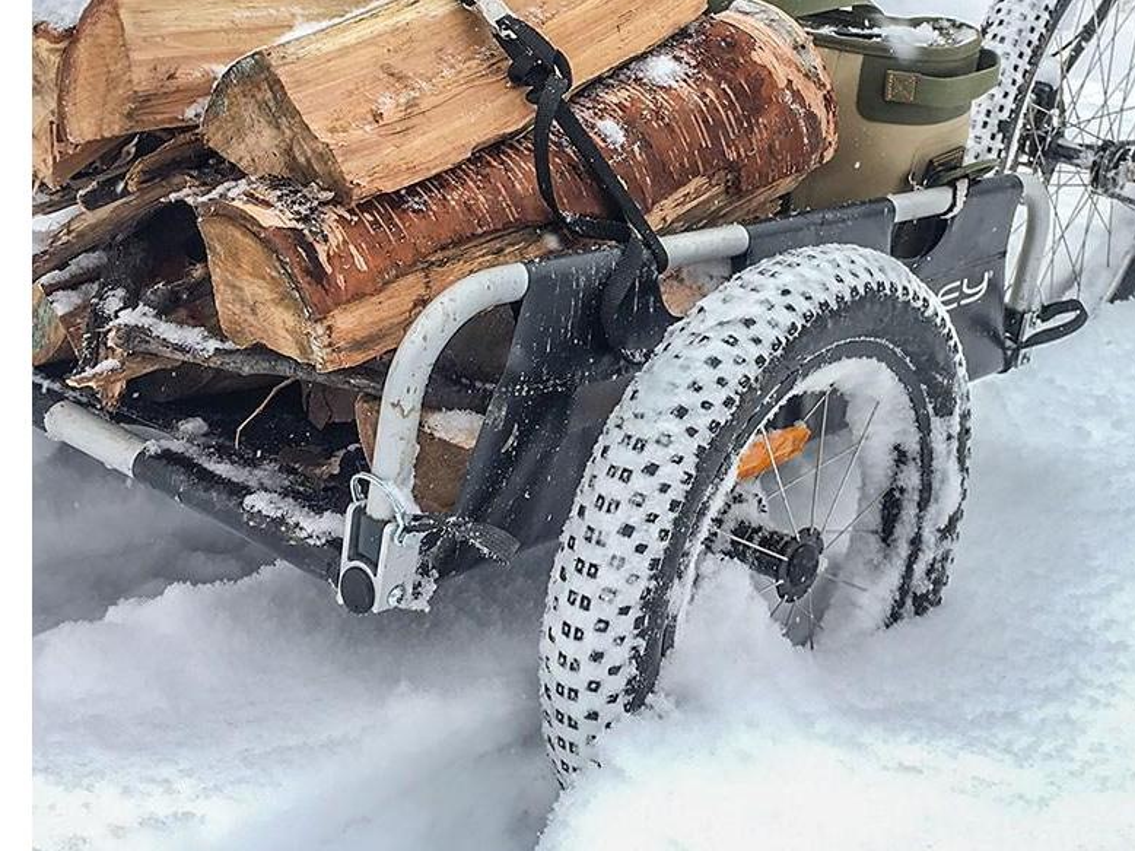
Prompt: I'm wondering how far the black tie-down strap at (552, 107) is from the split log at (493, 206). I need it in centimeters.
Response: I get 10.2cm.

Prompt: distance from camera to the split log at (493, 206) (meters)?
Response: 1.616m or so.

